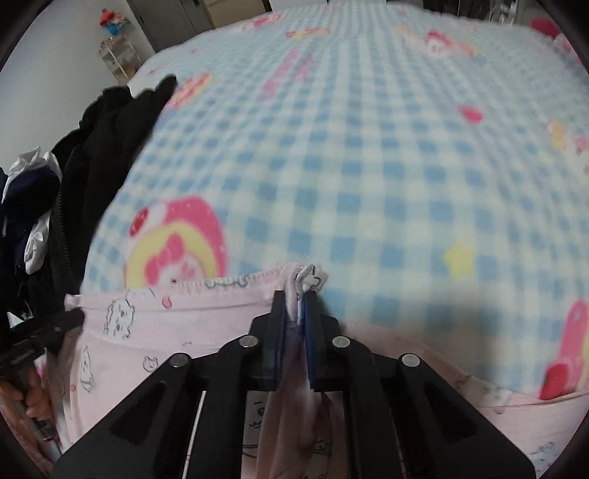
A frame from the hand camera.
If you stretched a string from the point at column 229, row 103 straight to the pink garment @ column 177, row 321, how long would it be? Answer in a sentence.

As the crow flies, the point at column 229, row 103 to the pink garment @ column 177, row 321 is 0.244 m.

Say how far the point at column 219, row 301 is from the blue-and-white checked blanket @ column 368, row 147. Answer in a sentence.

The distance of the point at column 219, row 301 from the blue-and-white checked blanket @ column 368, row 147 is about 0.135 m.

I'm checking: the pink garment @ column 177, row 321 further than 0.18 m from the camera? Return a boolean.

false

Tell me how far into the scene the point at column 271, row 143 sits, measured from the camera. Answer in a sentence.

From the lens, the point at column 271, row 143 is about 0.168 m away.

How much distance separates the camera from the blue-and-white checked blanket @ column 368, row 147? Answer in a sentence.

The distance between the lens and the blue-and-white checked blanket @ column 368, row 147 is 0.142 m.

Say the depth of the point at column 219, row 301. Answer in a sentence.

The range from the camera to the point at column 219, row 301 is 0.110 m.

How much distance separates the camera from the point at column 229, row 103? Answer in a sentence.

Seen from the camera, the point at column 229, row 103 lies at a depth of 0.231 m.

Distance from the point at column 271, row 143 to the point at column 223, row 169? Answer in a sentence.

The distance from the point at column 223, row 169 to the point at column 271, row 143 is 0.043 m.

